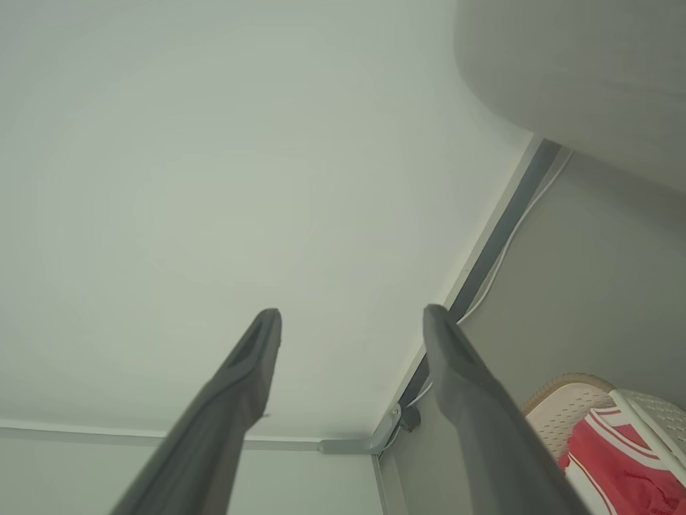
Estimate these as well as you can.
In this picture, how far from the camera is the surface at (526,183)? 27.9 inches
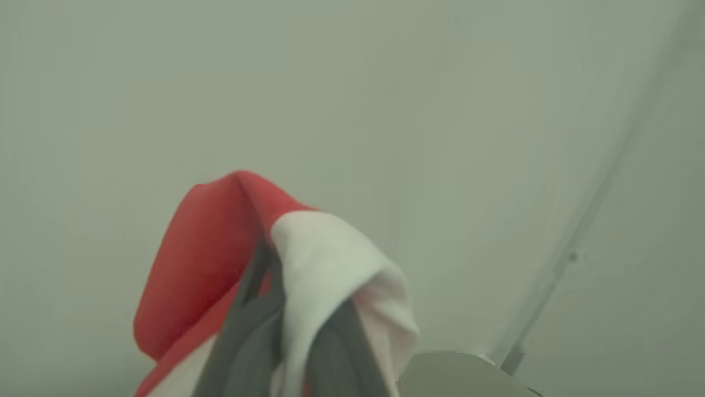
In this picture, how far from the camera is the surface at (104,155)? 13.9 inches
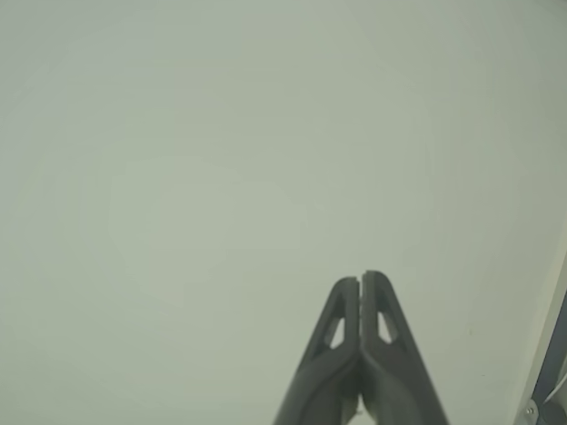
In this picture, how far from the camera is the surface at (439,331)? 32.0 inches
